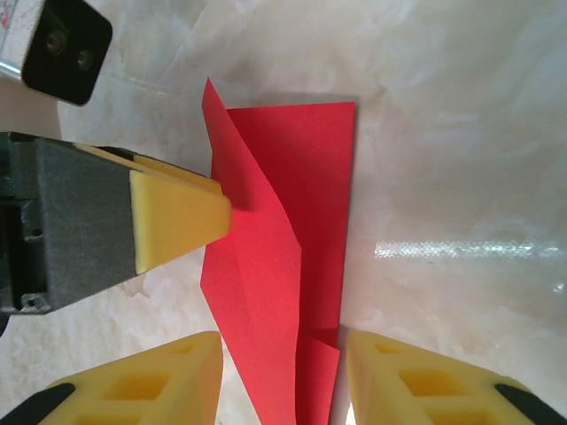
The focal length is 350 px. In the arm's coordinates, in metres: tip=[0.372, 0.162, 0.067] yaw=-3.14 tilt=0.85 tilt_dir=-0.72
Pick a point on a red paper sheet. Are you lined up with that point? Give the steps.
Red paper sheet: pixel (272, 278)
Where the gripper would land if lowered straight down: (379, 313)
Offset right in the image ≈ -0.042 m
Offset up in the image ≈ 0.012 m
Image right, in the arm's axes = (cos(yaw), sin(yaw)) = (cos(-3.14), sin(-3.14)) = (-1.000, -0.002)
Image up, in the arm's axes = (-sin(yaw), cos(yaw)) = (0.002, -1.000)
Move = offset right · image right + offset up · image up = -0.042 · (-1.000, -0.002) + 0.012 · (0.002, -1.000) = (0.042, -0.012) m
New position = tip + move = (0.372, 0.162) + (0.042, -0.012) = (0.414, 0.150) m
Length of the move = √(0.042² + (-0.012)²) = 0.044 m
Lined up (within 0.02 m)? 0.044 ≥ 0.02, so no
